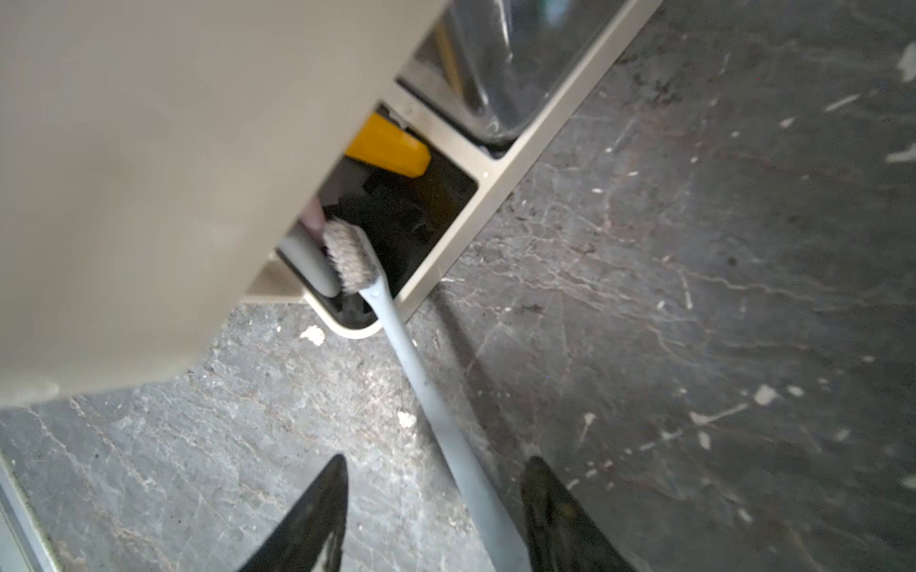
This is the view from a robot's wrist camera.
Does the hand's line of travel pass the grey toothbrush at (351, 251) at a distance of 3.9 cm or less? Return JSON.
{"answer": false}
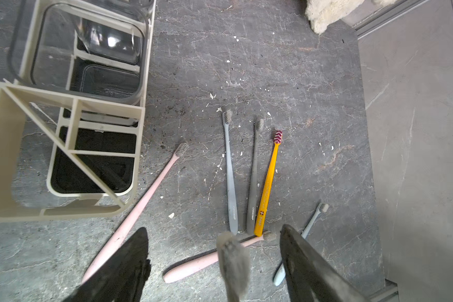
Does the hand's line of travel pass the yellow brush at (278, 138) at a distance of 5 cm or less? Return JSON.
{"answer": false}
